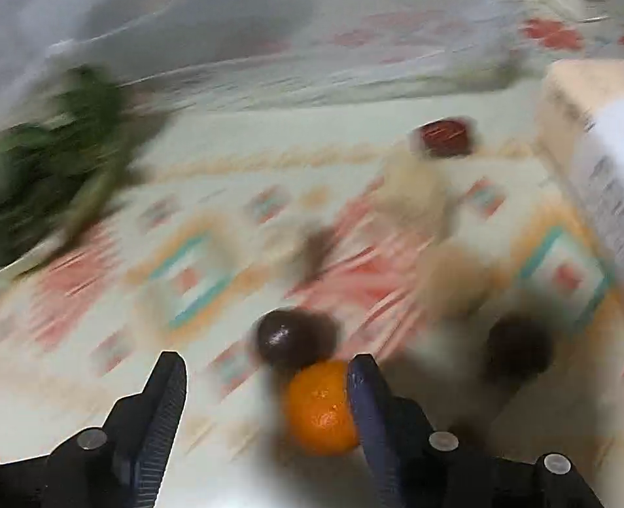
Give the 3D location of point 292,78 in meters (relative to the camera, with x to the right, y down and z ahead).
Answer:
(-0.010, -0.114, 0.244)

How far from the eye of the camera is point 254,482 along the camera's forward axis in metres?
0.142

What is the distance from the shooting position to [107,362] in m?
0.187

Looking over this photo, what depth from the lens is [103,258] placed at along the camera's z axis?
0.741 feet

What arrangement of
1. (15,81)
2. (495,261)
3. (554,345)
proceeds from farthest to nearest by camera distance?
(15,81), (495,261), (554,345)

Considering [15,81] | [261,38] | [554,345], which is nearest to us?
[554,345]

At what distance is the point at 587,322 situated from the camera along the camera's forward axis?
5.55 inches

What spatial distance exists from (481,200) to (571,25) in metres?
0.221

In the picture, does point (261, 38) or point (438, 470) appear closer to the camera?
point (438, 470)

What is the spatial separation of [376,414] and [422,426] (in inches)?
0.48

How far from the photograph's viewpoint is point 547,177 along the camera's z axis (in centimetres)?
18.1

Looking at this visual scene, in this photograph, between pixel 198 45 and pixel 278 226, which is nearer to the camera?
pixel 278 226

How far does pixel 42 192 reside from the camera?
7.88 inches

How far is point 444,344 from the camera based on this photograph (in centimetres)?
15.4

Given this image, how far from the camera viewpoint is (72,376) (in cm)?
18.6

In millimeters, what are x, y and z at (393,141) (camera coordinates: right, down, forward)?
(47, -63, 217)

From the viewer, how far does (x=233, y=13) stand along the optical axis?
9.04 inches

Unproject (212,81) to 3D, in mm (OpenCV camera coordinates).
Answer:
(-68, -124, 262)

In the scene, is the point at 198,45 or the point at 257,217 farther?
the point at 198,45

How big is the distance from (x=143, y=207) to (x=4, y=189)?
0.097 meters

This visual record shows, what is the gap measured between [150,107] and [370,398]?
11.31 inches

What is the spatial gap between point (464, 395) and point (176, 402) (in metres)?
0.107

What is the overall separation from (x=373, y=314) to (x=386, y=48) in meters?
0.156
